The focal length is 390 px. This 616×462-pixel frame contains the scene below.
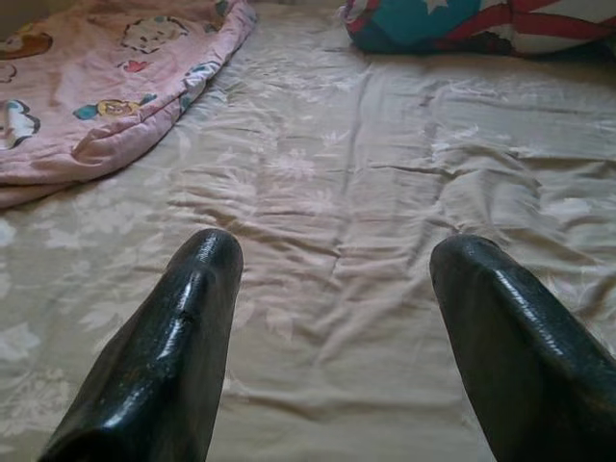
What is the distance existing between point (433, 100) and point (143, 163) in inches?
22.42

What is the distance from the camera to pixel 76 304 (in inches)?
16.67

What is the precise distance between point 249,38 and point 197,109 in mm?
420

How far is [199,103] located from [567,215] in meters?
0.68

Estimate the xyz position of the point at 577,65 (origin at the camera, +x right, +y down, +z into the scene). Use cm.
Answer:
(63.0, -38.7, 88.9)

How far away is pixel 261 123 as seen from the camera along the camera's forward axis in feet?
2.39

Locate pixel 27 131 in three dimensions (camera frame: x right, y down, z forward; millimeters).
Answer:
(-482, -172, 658)

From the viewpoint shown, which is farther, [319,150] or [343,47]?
[343,47]

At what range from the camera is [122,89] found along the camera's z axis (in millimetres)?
783

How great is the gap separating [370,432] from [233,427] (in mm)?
117

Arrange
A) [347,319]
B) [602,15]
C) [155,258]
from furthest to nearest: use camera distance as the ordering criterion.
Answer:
[602,15] > [155,258] > [347,319]

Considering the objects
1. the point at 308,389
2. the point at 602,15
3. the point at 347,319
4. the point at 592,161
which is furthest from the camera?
the point at 602,15

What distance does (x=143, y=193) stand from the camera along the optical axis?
567mm

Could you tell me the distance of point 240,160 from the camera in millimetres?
638

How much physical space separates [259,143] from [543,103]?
0.58 metres

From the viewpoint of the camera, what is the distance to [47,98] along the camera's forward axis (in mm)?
753

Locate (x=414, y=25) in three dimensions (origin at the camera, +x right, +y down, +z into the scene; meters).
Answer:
(0.253, -0.492, 0.913)

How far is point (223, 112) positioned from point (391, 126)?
12.86 inches

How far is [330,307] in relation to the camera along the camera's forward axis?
0.42 meters

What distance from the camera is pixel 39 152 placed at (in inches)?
23.03

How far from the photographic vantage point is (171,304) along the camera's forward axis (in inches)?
2.62

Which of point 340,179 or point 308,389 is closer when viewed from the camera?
point 308,389
